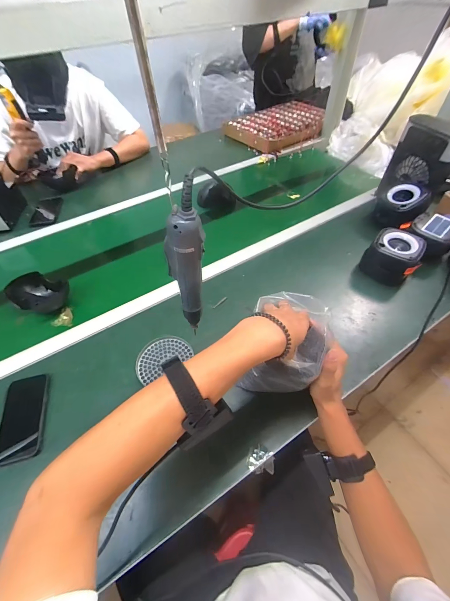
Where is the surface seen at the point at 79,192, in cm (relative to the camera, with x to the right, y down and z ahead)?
(-54.8, -40.6, 97.8)

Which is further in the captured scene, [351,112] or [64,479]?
[351,112]

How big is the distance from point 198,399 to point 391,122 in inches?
57.29

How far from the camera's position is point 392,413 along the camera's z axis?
1.133 metres

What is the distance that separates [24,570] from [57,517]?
0.105 feet

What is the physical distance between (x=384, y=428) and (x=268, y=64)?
1748 millimetres

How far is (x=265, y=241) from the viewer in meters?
0.770

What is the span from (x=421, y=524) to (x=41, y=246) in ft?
5.595

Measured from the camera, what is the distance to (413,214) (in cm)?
67.3

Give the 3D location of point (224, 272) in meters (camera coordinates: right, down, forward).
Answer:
(-0.002, -0.071, 0.667)

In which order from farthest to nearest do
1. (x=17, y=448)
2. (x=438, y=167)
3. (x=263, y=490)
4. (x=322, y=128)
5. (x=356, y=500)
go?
(x=322, y=128)
(x=438, y=167)
(x=263, y=490)
(x=17, y=448)
(x=356, y=500)

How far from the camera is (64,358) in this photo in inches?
20.73

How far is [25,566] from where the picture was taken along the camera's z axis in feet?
0.622

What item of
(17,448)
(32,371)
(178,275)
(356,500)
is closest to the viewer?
(178,275)

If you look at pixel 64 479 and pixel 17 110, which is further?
pixel 17 110

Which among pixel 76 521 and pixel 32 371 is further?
pixel 32 371

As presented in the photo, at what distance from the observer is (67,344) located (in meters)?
0.547

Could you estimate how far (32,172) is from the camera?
0.974 meters

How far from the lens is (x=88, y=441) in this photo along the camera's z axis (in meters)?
0.242

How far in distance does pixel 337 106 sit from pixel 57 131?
1151 millimetres

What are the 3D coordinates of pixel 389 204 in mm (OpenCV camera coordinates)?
(449, -263, 708)

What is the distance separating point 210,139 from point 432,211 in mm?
1007

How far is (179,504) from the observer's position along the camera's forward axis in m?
0.420
